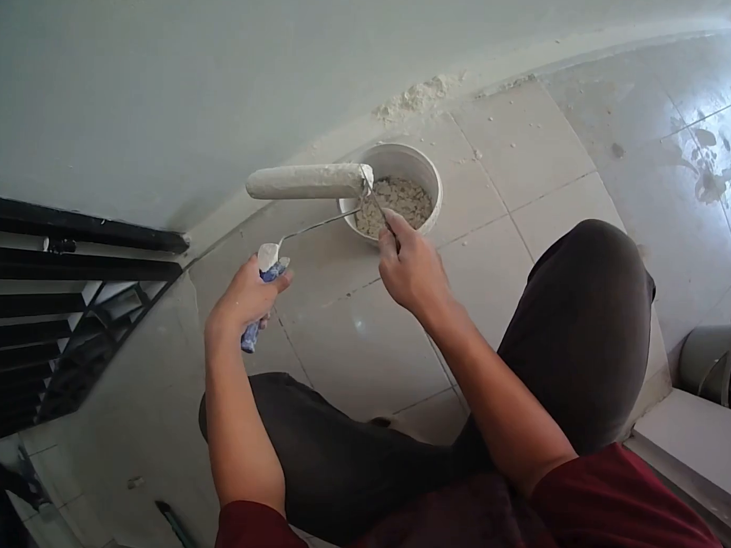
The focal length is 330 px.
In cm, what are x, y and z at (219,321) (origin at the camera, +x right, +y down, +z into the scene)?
(-17.3, 5.4, 35.1)

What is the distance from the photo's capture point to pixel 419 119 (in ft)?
2.35

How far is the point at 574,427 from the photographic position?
27.8 centimetres

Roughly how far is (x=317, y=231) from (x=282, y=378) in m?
0.37

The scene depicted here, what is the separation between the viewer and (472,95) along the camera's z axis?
69.8 cm

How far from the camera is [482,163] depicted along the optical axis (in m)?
0.70

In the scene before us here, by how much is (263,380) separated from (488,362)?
0.32 meters

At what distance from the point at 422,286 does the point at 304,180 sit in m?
0.28

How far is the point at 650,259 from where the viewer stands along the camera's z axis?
2.097ft

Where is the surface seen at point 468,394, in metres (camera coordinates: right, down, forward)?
(0.114, 0.136, 0.333)

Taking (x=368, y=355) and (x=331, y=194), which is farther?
(x=368, y=355)

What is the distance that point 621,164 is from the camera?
26.54 inches

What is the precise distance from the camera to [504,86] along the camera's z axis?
0.70 metres

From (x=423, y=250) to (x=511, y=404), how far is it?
198 millimetres

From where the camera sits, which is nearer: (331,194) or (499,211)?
(331,194)

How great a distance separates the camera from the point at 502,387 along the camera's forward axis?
300mm

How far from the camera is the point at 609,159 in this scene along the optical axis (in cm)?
68.3

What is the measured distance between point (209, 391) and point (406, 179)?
1.932ft

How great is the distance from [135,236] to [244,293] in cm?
43.4

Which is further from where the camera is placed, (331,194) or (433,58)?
(433,58)

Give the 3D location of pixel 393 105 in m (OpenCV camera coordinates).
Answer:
(0.060, -0.401, 0.694)
